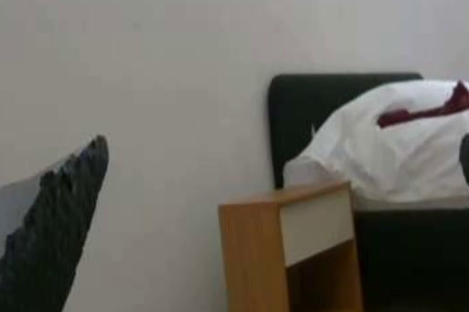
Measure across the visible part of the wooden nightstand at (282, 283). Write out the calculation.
True size ~ 46.8 cm
Edges: (228, 289), (358, 275)
Size in pixels = sqrt((358 - 228)**2 + (289 - 275)**2) = 131 px
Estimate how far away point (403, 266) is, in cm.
156.0
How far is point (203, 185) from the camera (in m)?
1.76
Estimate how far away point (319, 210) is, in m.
1.44
